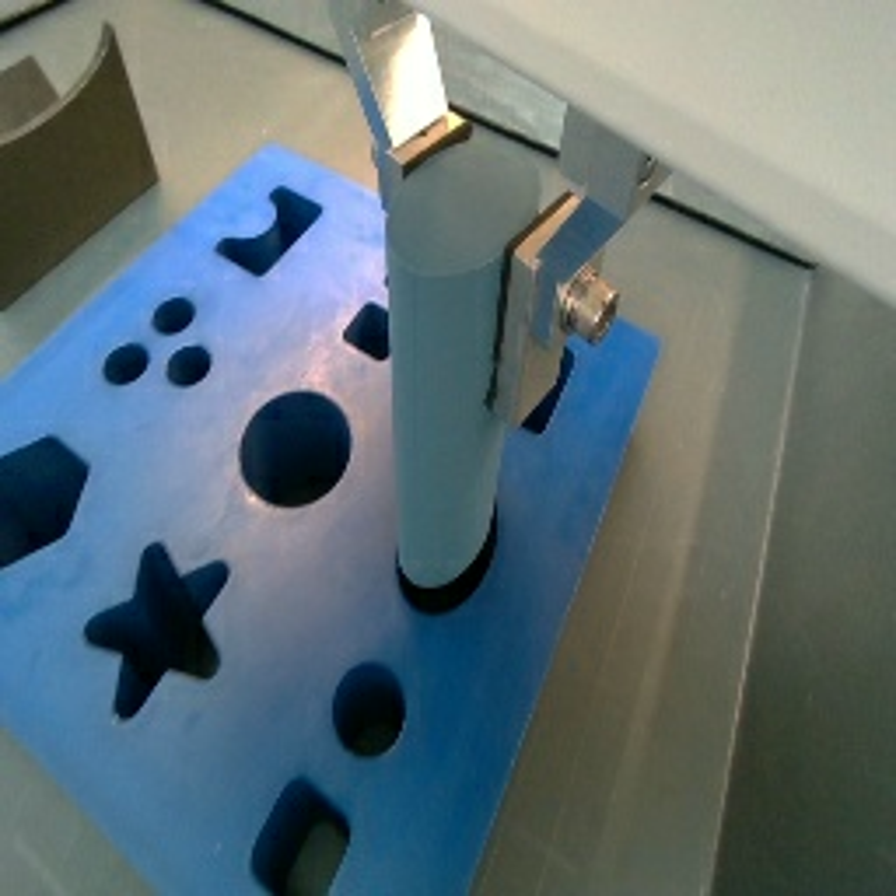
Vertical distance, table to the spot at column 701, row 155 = 18.4 centimetres.
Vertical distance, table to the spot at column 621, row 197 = 16.4 centimetres.
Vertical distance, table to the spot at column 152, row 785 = 5.0 centimetres.
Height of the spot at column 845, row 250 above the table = 18.3 centimetres.
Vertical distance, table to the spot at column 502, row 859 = 0.0 centimetres.
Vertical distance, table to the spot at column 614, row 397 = 4.9 centimetres.
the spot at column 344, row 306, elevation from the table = 4.9 centimetres.
